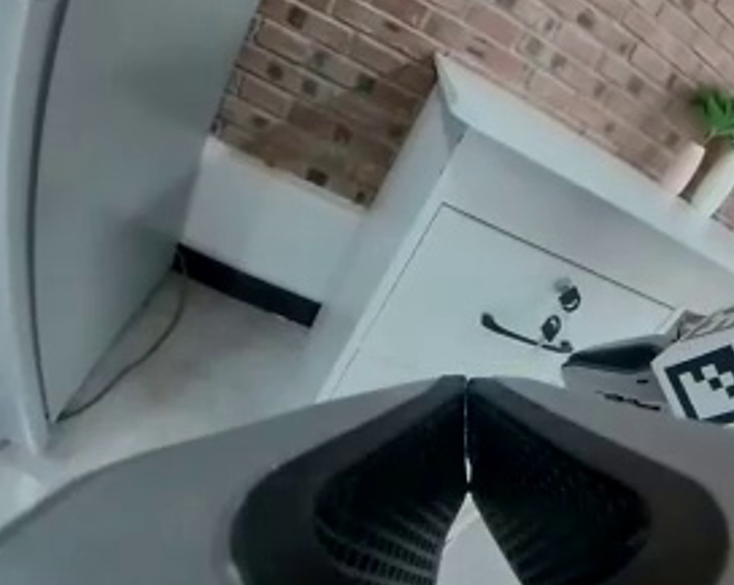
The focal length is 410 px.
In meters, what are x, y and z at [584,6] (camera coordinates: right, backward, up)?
(0.424, -0.596, 0.564)

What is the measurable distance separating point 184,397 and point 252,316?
0.277m

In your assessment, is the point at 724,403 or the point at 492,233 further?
the point at 492,233

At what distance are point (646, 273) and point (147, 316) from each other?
37.21 inches

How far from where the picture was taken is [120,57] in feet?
1.180

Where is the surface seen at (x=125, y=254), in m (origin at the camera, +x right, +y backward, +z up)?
(-0.409, -0.674, 0.045)

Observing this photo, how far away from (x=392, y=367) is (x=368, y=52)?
0.613 m

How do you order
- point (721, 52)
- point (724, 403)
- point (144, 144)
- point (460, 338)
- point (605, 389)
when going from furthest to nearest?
point (721, 52)
point (144, 144)
point (460, 338)
point (605, 389)
point (724, 403)

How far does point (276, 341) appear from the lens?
1.022m

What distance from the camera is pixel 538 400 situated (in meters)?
0.097

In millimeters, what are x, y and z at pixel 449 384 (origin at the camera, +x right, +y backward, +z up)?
(21, -110, -25)

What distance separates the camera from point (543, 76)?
2.299 ft

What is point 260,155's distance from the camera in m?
0.878

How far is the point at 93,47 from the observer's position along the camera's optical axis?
30.7 cm

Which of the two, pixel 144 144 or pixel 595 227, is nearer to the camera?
pixel 595 227

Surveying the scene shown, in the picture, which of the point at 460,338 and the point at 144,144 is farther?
the point at 144,144

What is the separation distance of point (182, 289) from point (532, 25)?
1002 mm

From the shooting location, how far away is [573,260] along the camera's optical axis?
0.347 m

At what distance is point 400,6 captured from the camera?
2.143ft

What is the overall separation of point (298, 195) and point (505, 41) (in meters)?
0.559

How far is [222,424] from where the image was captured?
0.816m

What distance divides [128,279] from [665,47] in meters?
1.204

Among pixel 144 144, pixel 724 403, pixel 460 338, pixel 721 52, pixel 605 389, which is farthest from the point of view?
pixel 721 52
